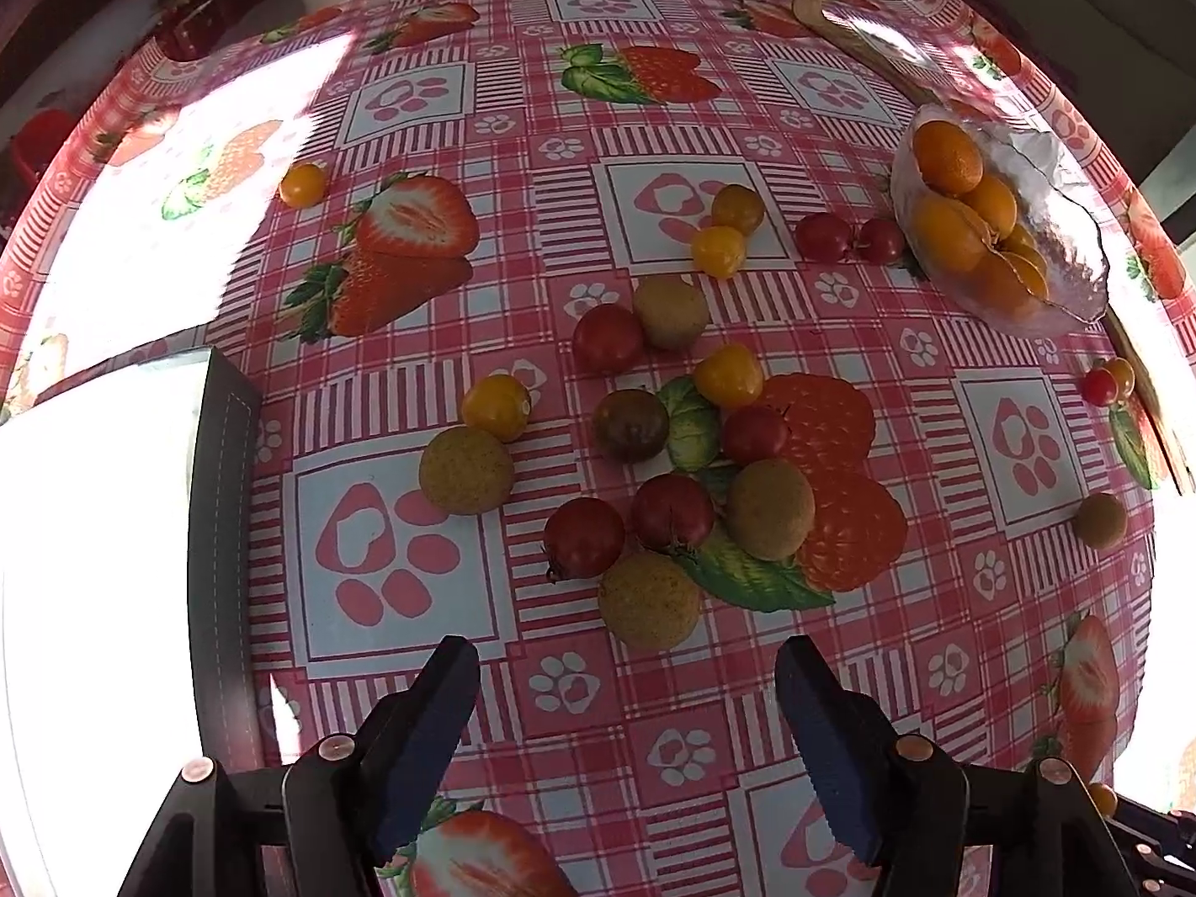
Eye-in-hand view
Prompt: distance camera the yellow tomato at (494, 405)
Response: It's 15.2 centimetres away.

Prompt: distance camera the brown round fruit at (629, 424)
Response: It's 15.4 centimetres away.

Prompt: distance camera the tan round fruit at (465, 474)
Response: It's 14.4 centimetres away.

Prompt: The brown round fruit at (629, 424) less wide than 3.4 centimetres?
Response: yes

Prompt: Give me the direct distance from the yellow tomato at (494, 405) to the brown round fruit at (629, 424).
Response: They're about 4.1 centimetres apart.

